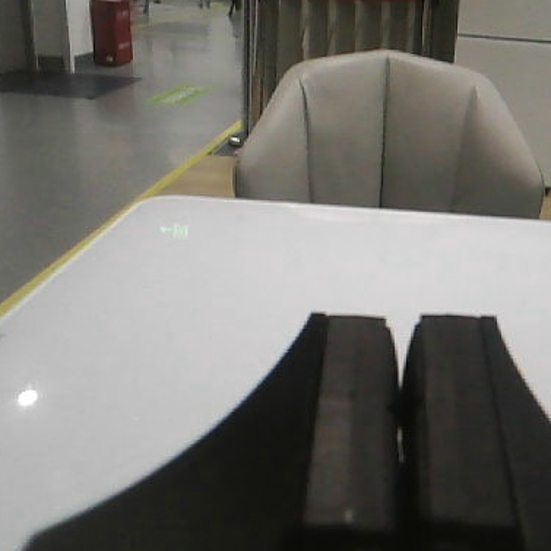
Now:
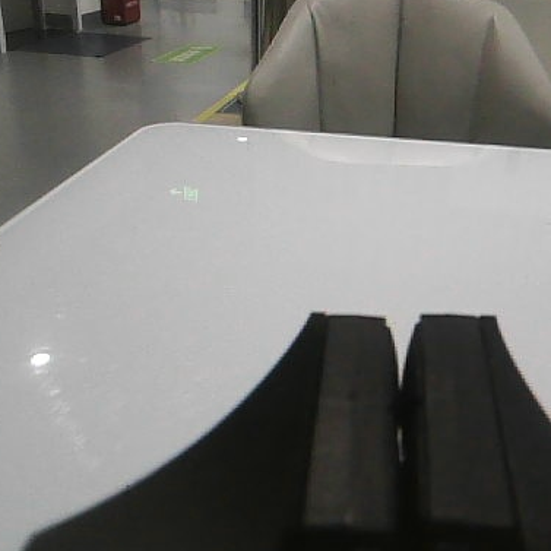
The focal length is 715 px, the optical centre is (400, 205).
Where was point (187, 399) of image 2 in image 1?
hidden
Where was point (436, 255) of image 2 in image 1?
hidden
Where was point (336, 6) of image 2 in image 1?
[325, 78]
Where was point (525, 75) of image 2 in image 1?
[506, 142]
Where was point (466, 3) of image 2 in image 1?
[450, 75]
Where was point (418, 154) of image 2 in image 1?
[404, 226]
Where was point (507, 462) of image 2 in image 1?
on the gripper
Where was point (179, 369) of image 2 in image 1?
hidden
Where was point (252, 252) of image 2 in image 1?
[246, 338]
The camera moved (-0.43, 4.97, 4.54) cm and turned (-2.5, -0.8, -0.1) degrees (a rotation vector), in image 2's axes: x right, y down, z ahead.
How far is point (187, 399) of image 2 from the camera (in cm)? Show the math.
Same point in image 1: hidden, so can't triangulate
Depth by eye ~ 40.6 cm
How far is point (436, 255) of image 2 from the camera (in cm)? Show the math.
Same point in image 1: hidden, so can't triangulate
Depth by eye ~ 60.3 cm
